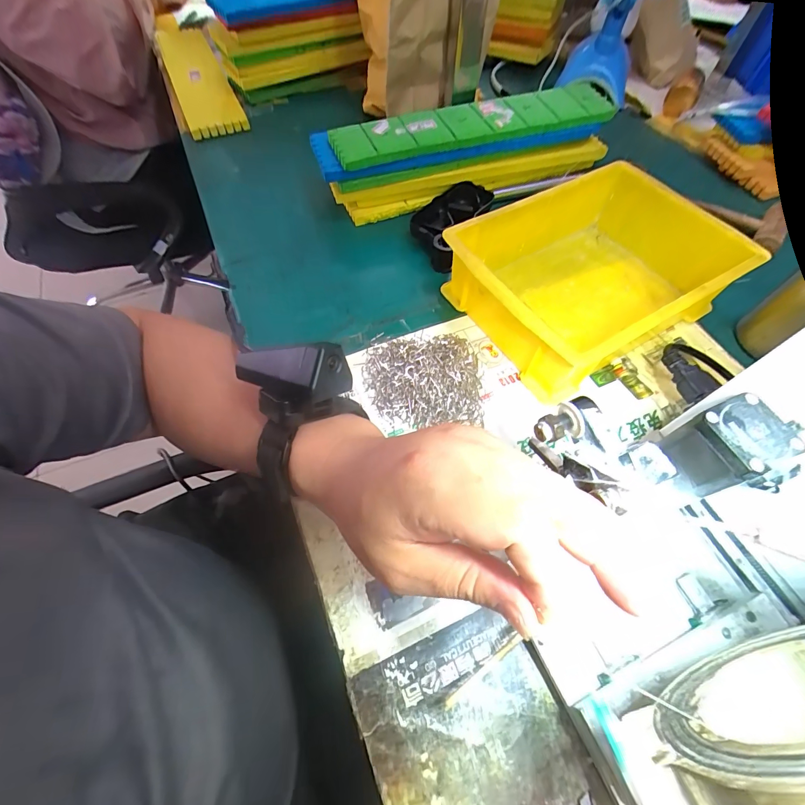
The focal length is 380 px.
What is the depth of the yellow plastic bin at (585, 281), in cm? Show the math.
Opposite edges: (525, 386), (761, 246)
Actual span ≈ 27.1 cm
Span in pixels = √((761 - 525)² + (386 - 246)²) = 274 px
Depth = focal length × actual span / span in pixels = 380 × 27.1 / 274 = 37.6 cm
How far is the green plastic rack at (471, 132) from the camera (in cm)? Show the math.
Opposite edges: (334, 155), (609, 100)
Actual span ≈ 33.5 cm
Span in pixels = √((609 - 334)² + (155 - 100)²) = 280 px
Depth = focal length × actual span / span in pixels = 380 × 33.5 / 280 = 45.5 cm
